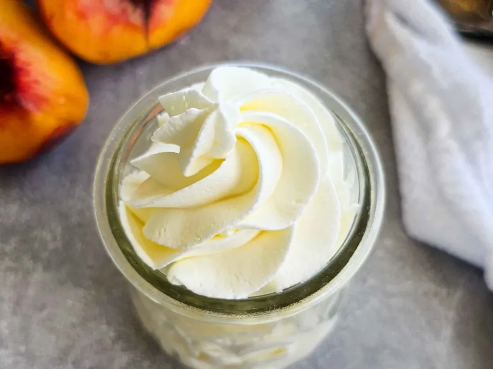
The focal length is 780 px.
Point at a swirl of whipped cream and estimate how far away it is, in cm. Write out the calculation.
Pixel: (238, 186)
Edges: (171, 281), (307, 92)
Size in the image = √((307 − 171)² + (281 − 92)²) = 233 px
Physical size ≈ 6.5 cm
Depth = focal length × physical size ÷ size in the image = 780 × 6.5 ÷ 233 = 21.8 cm
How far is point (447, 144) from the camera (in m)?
0.291
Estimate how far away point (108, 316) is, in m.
0.280
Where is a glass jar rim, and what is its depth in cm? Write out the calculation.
Pixel: (265, 302)
Edges: (96, 209), (382, 213)
Size in the image = √((382 − 96)² + (213 − 209)²) = 286 px
Physical size ≈ 8.2 cm
Depth = focal length × physical size ÷ size in the image = 780 × 8.2 ÷ 286 = 22.4 cm
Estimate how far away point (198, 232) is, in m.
0.213
